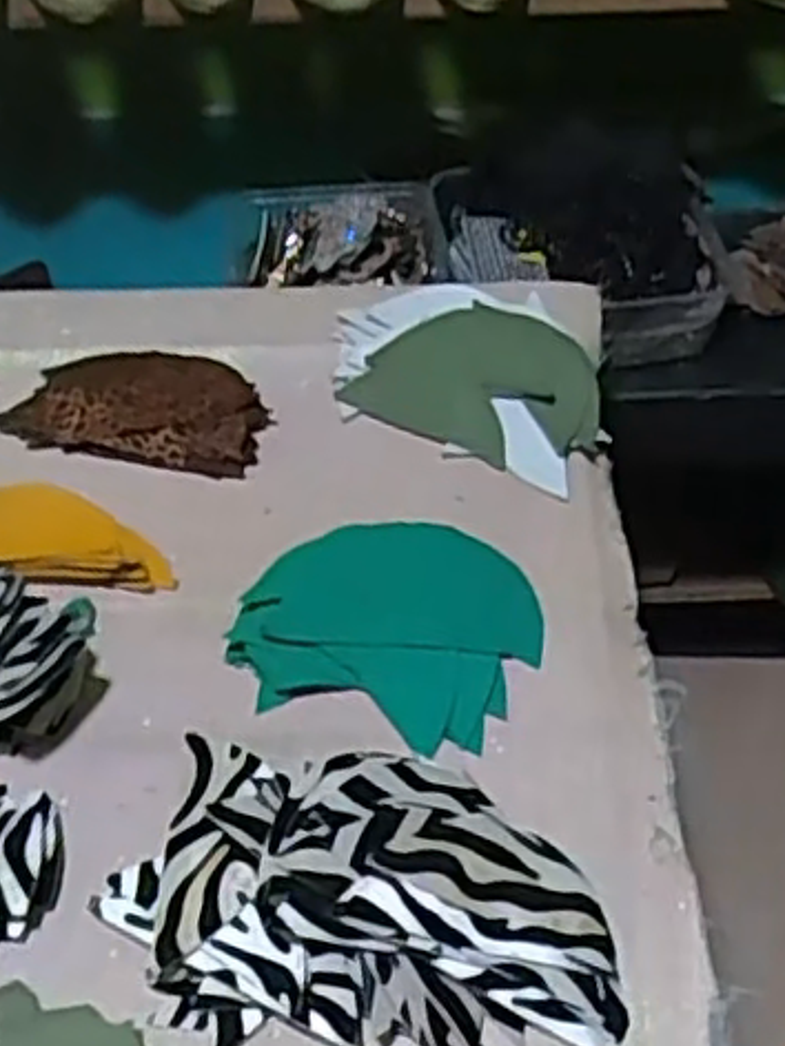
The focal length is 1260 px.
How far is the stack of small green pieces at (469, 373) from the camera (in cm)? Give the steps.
Endpoints: (366, 356), (598, 447)
True size ≈ 14.2 cm
Size in pixels = sqrt((598 - 366)^2 + (447 - 356)^2) = 249 px
Distance = focal length * true size / size in pixels = 1260 * 14.2 / 249 = 71.9 cm
